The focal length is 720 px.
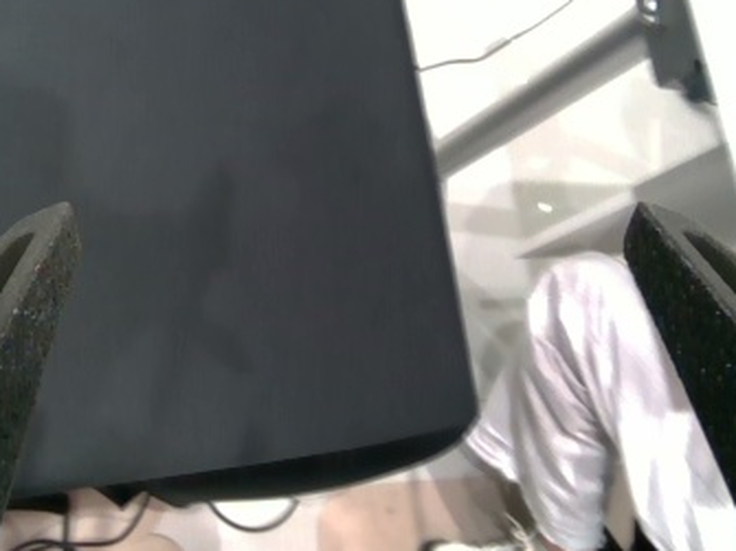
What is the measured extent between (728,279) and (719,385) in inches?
0.65

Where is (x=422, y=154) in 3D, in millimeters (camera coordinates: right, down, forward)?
(31, -72, 427)

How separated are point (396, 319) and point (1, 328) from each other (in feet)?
1.034

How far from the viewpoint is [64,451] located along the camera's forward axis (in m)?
0.298

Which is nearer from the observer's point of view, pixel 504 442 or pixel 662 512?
pixel 662 512

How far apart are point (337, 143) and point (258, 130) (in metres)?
0.047

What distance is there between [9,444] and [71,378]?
0.234 metres

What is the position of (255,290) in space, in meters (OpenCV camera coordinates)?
(-0.058, 0.008, 0.357)

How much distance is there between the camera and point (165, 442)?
321mm

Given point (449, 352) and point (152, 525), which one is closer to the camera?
point (449, 352)

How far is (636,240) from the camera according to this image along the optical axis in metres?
0.125

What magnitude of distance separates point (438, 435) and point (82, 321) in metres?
0.202

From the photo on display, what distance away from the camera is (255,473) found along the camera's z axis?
1.336 ft

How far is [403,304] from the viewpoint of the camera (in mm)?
399

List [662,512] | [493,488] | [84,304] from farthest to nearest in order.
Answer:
[493,488] → [662,512] → [84,304]

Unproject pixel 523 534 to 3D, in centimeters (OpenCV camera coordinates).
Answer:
(23.1, 39.3, 112.3)

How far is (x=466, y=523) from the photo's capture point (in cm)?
117.8

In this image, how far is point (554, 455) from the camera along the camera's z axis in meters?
0.895

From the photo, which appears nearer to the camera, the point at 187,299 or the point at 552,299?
the point at 187,299

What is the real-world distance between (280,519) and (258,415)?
0.754 m

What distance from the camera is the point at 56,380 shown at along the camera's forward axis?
0.993 feet

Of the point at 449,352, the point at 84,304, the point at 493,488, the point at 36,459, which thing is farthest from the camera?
the point at 493,488

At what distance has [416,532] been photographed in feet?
3.722
